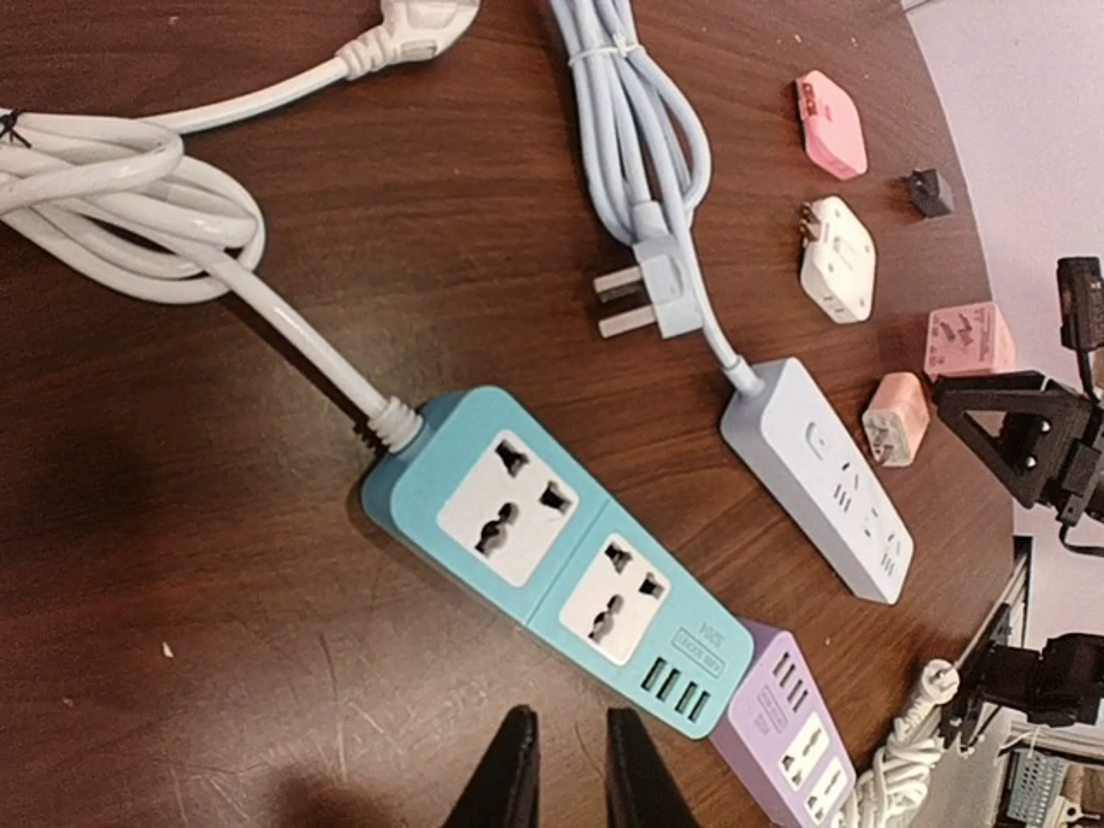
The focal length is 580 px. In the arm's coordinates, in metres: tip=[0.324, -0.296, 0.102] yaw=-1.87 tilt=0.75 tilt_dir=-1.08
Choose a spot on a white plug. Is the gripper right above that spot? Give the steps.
White plug: pixel (840, 257)
Where the gripper would land: (408, 617)
Error right in the image: about 0.228 m
Error up in the image: about 0.167 m
Image right, in the arm's axes = (cos(yaw), sin(yaw)) = (cos(-1.87), sin(-1.87)) = (-0.295, -0.956)
Image up, in the arm's axes = (-sin(yaw), cos(yaw)) = (0.956, -0.295)
Move = error right * image right + error up * image up = 0.228 * (-0.295, -0.956) + 0.167 * (0.956, -0.295) = (0.092, -0.267) m
Goal = tip + move = (0.324, -0.296) + (0.092, -0.267) = (0.416, -0.563) m
Distance to move = sqrt(0.092^2 + (-0.267)^2) = 0.282 m
Lined up (within 0.02 m)? 0.282 >= 0.02, so no
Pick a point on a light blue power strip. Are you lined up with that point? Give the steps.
Light blue power strip: pixel (485, 492)
Where the gripper would land: (408, 617)
Error right in the image: about 0.012 m
Error up in the image: about 0.041 m
Image right, in the arm's axes = (cos(yaw), sin(yaw)) = (cos(-1.87), sin(-1.87)) = (-0.295, -0.956)
Image up, in the arm's axes = (-sin(yaw), cos(yaw)) = (0.956, -0.295)
Move = error right * image right + error up * image up = 0.012 * (-0.295, -0.956) + 0.041 * (0.956, -0.295) = (0.036, -0.024) m
Goal = tip + move = (0.324, -0.296) + (0.036, -0.024) = (0.360, -0.320) m
Distance to move = sqrt(0.036^2 + (-0.024)^2) = 0.043 m
Lined up (within 0.02 m)? 0.043 >= 0.02, so no
